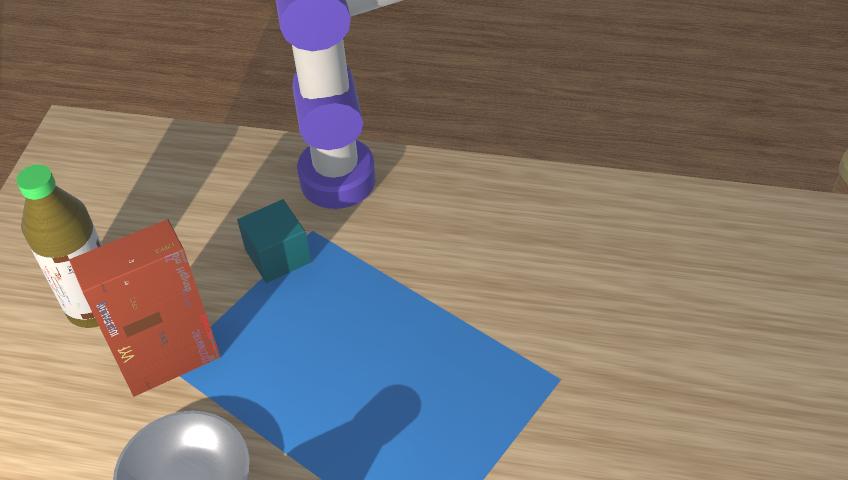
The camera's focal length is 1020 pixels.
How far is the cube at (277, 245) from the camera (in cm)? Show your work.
Real span ~ 7.1 cm
Edges: (260, 209), (290, 271)
Span in the image = sqrt((290 - 260)**2 + (271 - 209)**2) = 69 px
Depth = focal length * real span / span in the image = 1020 * 7.1 / 69 = 105.0 cm
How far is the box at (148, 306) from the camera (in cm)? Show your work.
Real span ~ 8.9 cm
Edges: (100, 328), (195, 285)
Span in the image = sqrt((195 - 100)**2 + (328 - 285)**2) = 104 px
Depth = focal length * real span / span in the image = 1020 * 8.9 / 104 = 87.3 cm
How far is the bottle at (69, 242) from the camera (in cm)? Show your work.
Real span ~ 5.7 cm
Edges: (37, 259), (95, 229)
Span in the image = sqrt((95 - 37)**2 + (259 - 229)**2) = 65 px
Depth = focal length * real span / span in the image = 1020 * 5.7 / 65 = 89.4 cm
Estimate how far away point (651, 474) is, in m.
0.900
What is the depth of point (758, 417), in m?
0.933
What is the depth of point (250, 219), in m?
1.034
